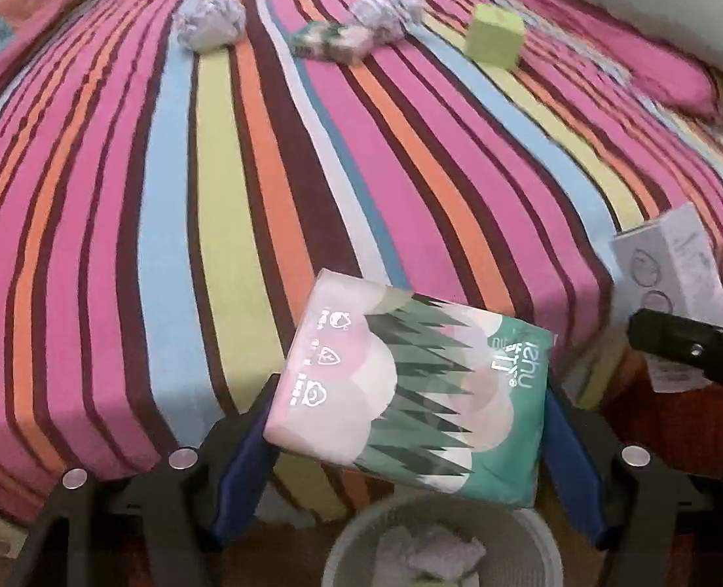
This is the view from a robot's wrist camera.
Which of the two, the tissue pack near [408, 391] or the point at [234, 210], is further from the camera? The point at [234, 210]
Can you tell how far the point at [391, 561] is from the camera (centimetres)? ~47.5 centimetres
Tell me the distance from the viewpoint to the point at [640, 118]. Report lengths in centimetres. ~34.6 centimetres
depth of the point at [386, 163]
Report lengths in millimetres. ~251 millimetres
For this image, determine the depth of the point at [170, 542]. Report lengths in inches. ~2.2 inches
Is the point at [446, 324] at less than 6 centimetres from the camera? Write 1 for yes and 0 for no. 0
